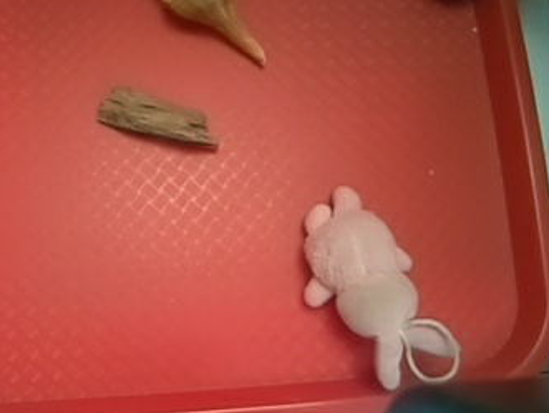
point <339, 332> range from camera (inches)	12
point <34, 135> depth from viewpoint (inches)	12
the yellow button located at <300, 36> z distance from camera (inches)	Not in view
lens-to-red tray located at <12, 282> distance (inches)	11
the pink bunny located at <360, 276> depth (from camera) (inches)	12
